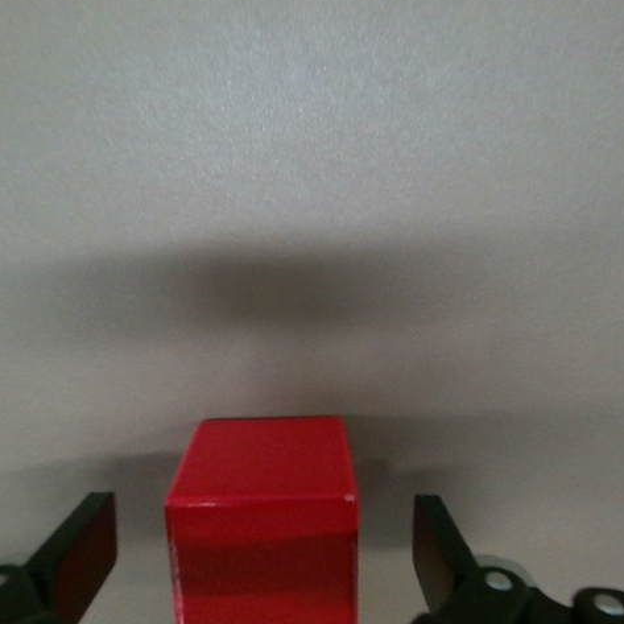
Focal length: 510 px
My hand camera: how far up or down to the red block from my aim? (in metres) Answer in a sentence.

It's 0.019 meters up.

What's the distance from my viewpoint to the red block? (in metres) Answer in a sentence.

The camera is 0.128 meters from the red block.

